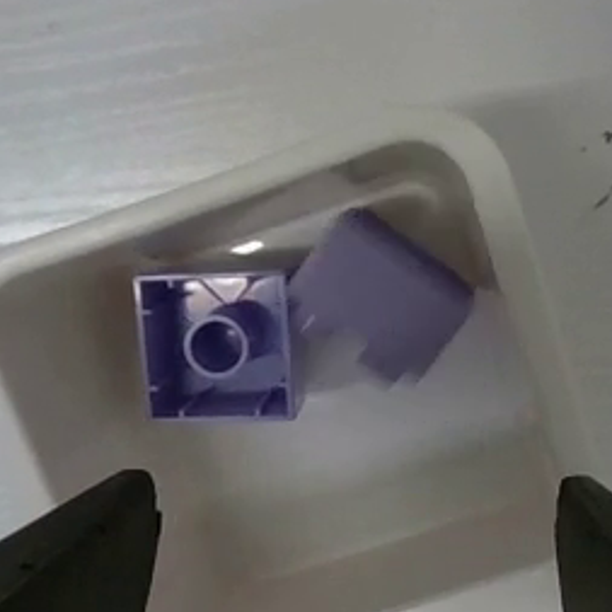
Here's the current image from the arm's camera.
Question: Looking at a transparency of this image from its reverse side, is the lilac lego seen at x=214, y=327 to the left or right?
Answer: right

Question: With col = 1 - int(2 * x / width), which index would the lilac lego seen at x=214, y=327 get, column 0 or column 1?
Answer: column 1

